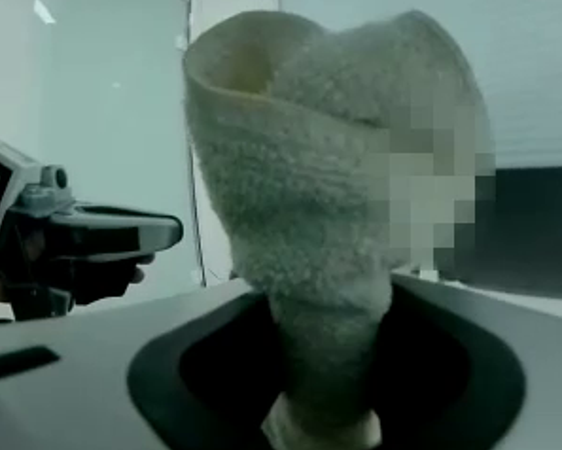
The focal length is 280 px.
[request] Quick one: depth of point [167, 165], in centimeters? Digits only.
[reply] 168.3
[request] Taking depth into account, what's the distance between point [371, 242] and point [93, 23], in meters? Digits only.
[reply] 1.909
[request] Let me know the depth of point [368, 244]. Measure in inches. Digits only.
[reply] 2.9
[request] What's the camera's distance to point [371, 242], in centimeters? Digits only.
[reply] 7.5
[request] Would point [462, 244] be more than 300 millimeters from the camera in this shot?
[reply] Yep.
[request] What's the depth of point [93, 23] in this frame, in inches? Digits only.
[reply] 47.9
